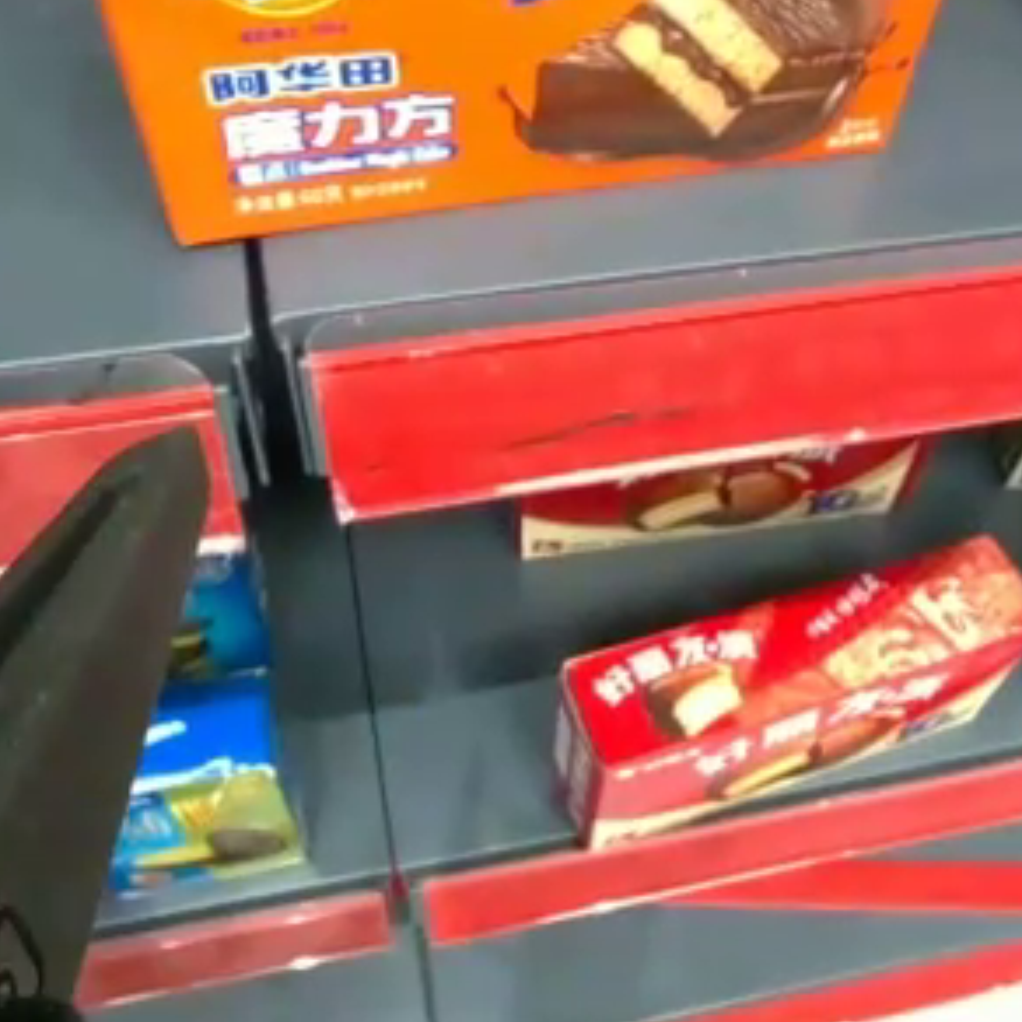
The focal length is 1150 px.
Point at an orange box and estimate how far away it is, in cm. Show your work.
Pixel: (505, 33)
Endpoints: (117, 59), (915, 59)
Apparent span = 915 − 117 = 798 px
Actual span ≈ 17.3 cm
Depth = focal length × actual span / apparent span = 1150 × 17.3 / 798 = 24.9 cm
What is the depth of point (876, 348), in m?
0.27
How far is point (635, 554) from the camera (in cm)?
68.2
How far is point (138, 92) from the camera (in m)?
0.22
